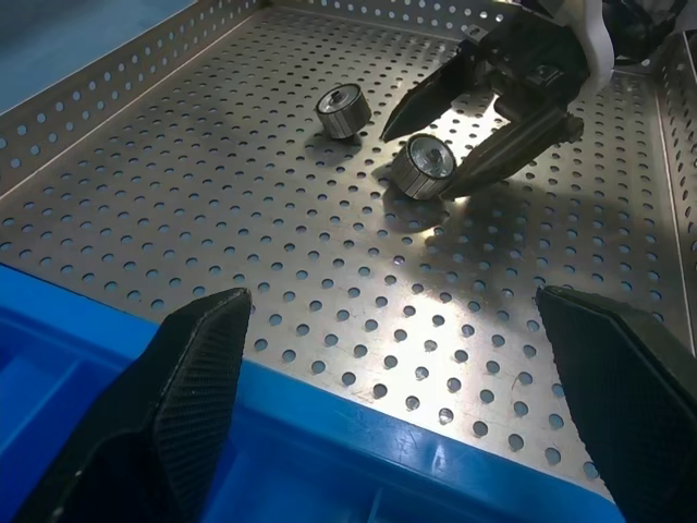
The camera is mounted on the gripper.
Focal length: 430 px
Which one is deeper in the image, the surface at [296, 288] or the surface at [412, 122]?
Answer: surface at [412, 122]
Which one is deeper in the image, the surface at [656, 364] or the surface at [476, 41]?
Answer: surface at [476, 41]
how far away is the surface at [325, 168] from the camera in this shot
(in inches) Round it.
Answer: 11
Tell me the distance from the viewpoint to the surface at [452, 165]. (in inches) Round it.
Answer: 10
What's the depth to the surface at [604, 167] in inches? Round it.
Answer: 12
